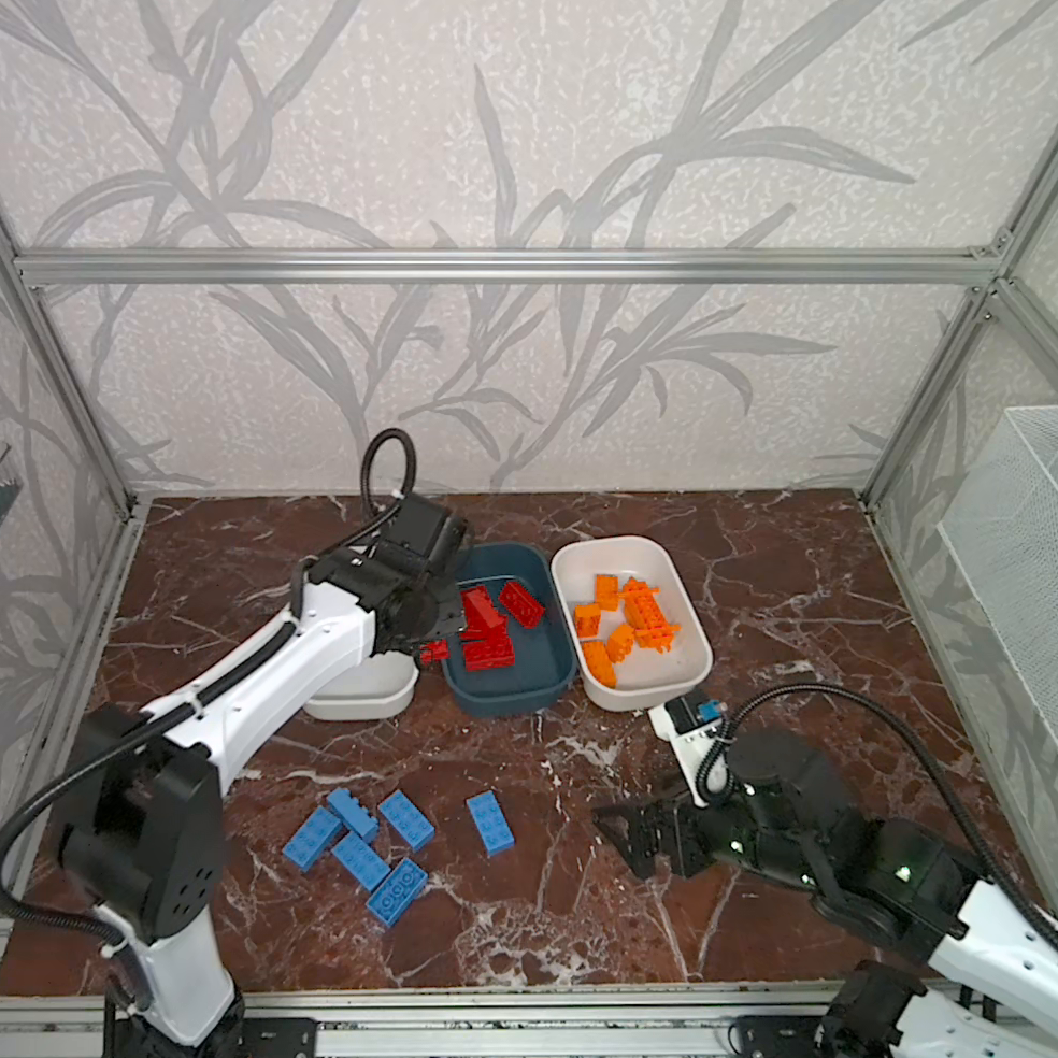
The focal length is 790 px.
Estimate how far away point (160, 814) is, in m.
0.458
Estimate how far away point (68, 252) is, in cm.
95.4
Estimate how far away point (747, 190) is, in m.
0.917
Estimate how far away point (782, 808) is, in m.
0.570
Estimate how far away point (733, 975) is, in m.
0.801
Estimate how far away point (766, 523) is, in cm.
120.4
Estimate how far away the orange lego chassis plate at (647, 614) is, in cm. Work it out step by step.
Opposite edges: (627, 577), (667, 651)
Real span ≈ 11.2 cm
Span in pixels = √((667 - 627)² + (651 - 577)²) = 84 px
Distance = focal length × real span / span in pixels = 790 × 11.2 / 84 = 105.3 cm
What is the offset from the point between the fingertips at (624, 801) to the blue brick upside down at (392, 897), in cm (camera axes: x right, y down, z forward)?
-22.8, 12.4, 7.8
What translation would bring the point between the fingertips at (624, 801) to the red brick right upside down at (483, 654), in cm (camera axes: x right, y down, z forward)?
-12.9, -11.1, 26.4
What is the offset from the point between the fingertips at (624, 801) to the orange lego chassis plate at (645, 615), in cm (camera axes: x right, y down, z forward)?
8.4, -16.0, 27.9
